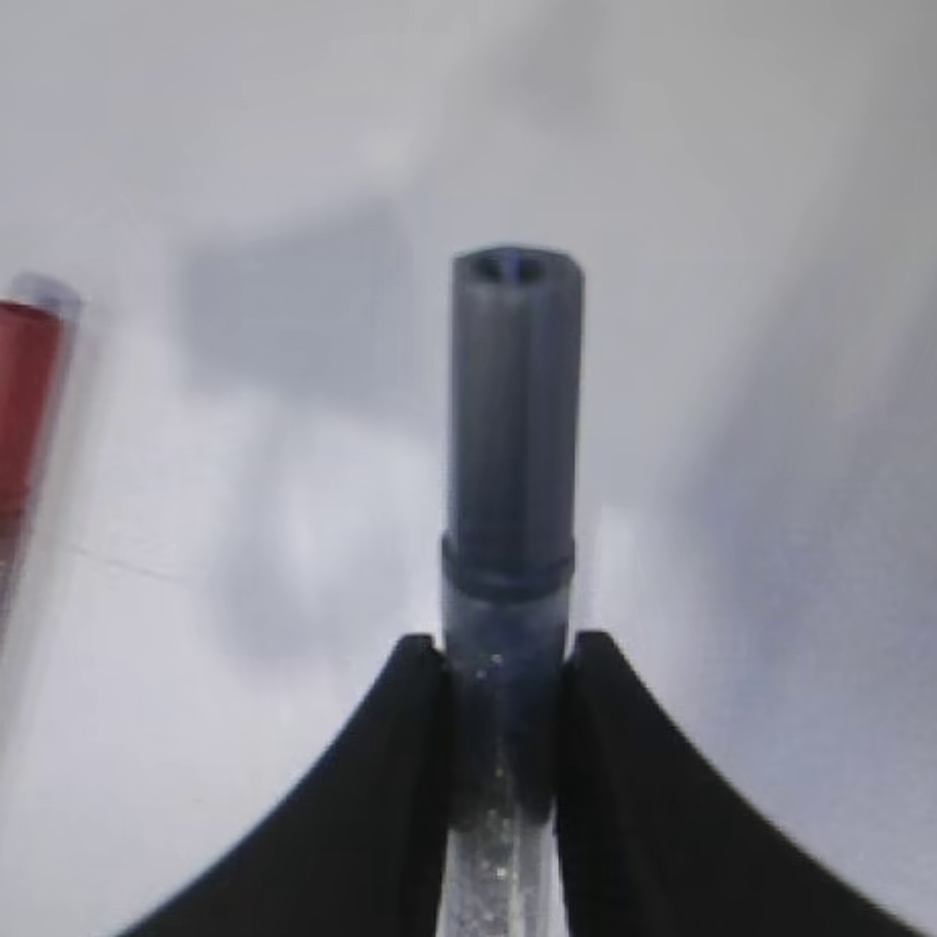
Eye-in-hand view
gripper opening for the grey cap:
0.012 m
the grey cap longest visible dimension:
0.034 m
